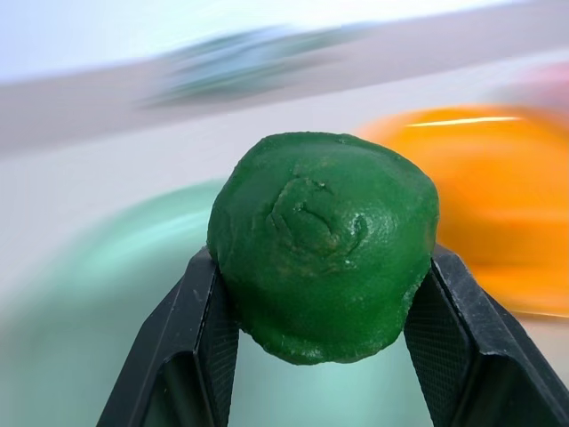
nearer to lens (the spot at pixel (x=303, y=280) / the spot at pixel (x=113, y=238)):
The spot at pixel (x=303, y=280).
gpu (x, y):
Not visible.
